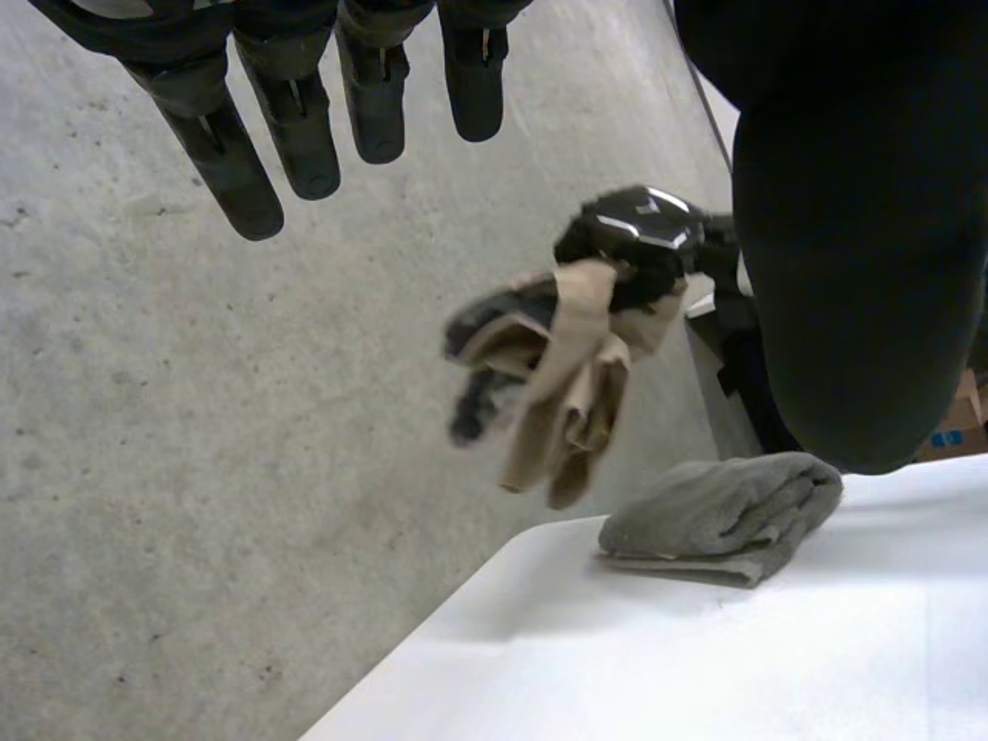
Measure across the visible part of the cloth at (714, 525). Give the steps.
Actual size ≈ 23.1 cm
Edge pixels: (599, 537), (830, 513)
Apparent size = √((830 - 599)² + (537 - 513)²) = 232 px
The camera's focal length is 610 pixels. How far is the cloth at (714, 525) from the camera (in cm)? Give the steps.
Distance from the camera = focal length × actual size / apparent size = 610 × 23.1 / 232 = 60.7 cm
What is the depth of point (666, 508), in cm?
60.9
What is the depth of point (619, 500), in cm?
119.8
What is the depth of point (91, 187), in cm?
60.7
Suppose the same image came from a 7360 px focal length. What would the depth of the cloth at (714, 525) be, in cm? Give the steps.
Distance from the camera = focal length × actual size / apparent size = 7360 × 23.1 / 232 = 732.8 cm
